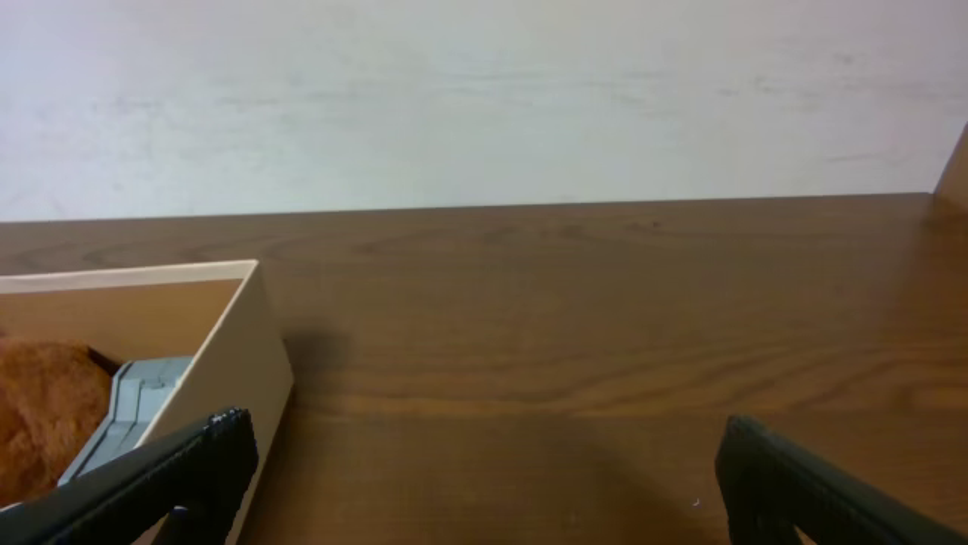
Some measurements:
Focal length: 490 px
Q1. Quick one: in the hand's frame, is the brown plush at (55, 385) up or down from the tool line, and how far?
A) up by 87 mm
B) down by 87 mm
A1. B

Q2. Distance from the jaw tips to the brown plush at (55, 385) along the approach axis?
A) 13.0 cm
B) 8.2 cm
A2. A

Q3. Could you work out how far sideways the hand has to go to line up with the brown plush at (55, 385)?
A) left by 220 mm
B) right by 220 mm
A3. A

